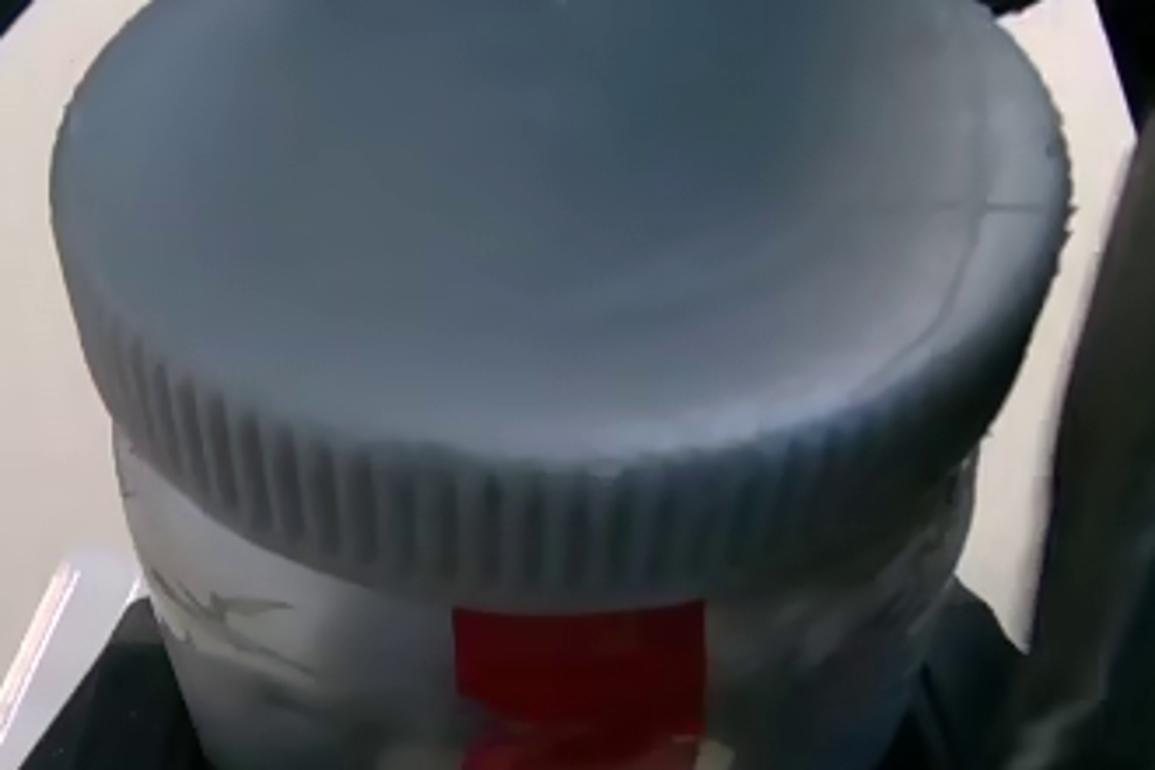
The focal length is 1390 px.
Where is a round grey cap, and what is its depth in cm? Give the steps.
Position in the image: (565, 257)
Edges: (57, 243), (1058, 243)
Apparent span = 1058 - 57 = 1001 px
Real span ~ 4.9 cm
Depth = focal length * real span / apparent span = 1390 * 4.9 / 1001 = 6.8 cm
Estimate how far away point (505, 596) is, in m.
0.066
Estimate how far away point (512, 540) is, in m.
0.063
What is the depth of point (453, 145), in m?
0.072
